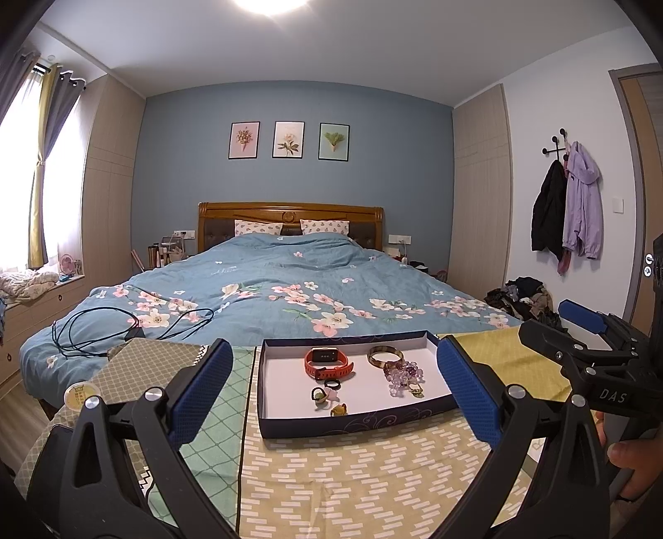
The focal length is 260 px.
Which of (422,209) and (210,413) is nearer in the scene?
(210,413)

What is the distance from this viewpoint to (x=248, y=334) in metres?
0.576

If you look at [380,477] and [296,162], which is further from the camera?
[296,162]

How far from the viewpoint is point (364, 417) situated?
238mm

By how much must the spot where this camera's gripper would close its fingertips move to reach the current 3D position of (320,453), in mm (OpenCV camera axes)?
(-13, 155, 79)

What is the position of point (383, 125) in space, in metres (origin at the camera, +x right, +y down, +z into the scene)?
(0.516, -1.497, 2.379)

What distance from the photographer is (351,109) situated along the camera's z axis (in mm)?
2304

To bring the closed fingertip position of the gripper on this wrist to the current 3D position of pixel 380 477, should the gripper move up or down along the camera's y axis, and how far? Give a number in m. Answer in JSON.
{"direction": "down", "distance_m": 0.164}

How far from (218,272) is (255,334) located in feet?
2.228

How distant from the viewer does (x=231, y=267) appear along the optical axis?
1234mm

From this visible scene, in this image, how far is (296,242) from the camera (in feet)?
6.851

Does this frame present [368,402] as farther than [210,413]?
Yes

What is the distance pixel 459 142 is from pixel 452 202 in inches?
28.77

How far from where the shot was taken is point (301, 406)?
0.282 metres

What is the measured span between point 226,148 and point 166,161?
707 millimetres

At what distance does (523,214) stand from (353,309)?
1.742 metres

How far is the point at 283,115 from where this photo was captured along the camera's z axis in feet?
7.311

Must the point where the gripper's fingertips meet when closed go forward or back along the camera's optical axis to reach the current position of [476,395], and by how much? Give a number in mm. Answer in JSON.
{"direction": "back", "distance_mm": 58}

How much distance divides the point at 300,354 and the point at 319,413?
5.42 inches

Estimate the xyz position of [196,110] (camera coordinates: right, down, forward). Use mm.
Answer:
(-1487, -1680, 2068)

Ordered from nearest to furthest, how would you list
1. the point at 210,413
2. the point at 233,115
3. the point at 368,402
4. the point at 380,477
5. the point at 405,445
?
the point at 380,477 < the point at 405,445 < the point at 210,413 < the point at 368,402 < the point at 233,115

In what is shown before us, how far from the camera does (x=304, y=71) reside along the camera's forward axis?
2.003 m

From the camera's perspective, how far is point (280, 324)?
0.637 m

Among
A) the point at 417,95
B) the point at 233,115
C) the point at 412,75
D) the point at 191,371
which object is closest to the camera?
the point at 191,371

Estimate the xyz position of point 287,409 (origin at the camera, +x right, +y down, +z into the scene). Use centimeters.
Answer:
(-5.7, 17.4, 27.4)

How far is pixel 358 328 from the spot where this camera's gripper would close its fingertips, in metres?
0.580

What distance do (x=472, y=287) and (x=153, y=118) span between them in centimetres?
394.1
